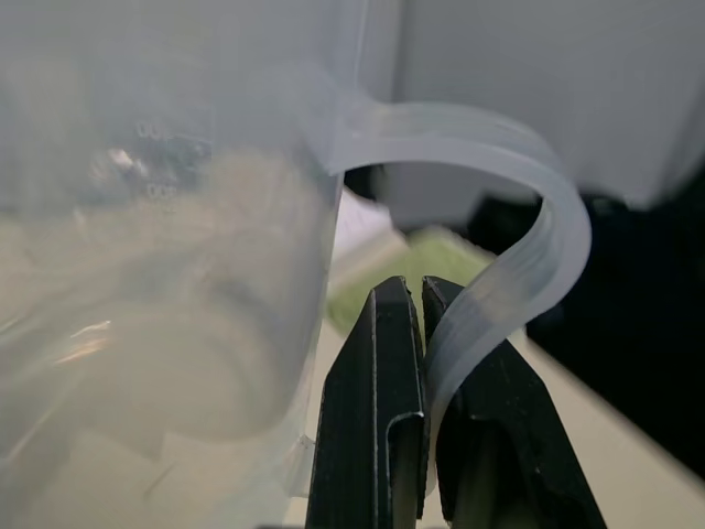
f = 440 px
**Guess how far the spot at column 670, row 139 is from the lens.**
approximately 32.5 inches

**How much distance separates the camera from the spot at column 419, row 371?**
approximately 2.4 inches

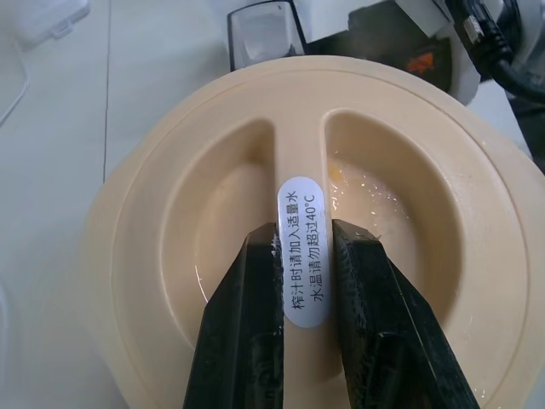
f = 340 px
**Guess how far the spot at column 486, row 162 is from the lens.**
approximately 3.9 inches

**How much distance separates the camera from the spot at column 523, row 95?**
approximately 4.2 inches

